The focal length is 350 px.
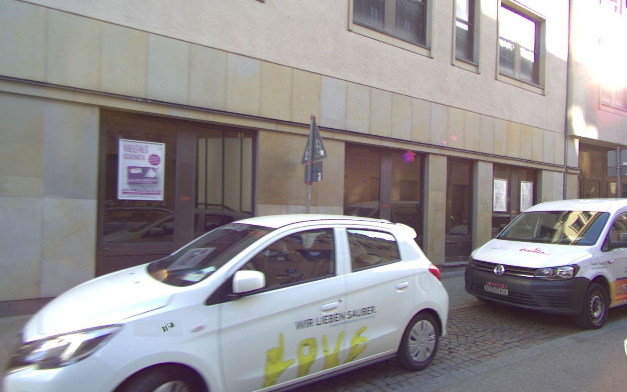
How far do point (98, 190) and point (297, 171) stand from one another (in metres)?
3.19

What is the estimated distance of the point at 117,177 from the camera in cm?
508

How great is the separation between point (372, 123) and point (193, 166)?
3738 mm

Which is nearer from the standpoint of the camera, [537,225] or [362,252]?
[362,252]

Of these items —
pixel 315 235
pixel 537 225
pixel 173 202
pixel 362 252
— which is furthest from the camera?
pixel 537 225

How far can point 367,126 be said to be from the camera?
728 centimetres

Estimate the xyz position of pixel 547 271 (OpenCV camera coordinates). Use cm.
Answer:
(328, 102, 490)

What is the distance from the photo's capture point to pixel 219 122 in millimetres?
5853

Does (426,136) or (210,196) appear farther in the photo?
(426,136)

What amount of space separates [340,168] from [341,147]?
41cm

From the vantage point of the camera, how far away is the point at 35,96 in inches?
177

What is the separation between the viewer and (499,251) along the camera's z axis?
17.4ft

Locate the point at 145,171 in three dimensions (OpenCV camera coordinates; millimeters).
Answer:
(-2584, -357, 5265)

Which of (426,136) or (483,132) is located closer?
(426,136)

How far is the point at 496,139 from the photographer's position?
31.4 ft

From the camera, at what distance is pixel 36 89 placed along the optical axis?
4461 mm

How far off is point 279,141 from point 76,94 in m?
3.09

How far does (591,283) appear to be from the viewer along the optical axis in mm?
4660

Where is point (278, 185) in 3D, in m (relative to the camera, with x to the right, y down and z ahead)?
(-0.64, -0.19, 6.28)

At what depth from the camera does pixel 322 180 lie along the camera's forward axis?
6671 mm

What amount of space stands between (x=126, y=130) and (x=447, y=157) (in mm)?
7061

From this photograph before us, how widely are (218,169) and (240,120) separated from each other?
89 centimetres

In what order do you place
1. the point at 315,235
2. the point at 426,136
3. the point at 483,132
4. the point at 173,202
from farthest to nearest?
the point at 483,132
the point at 426,136
the point at 173,202
the point at 315,235
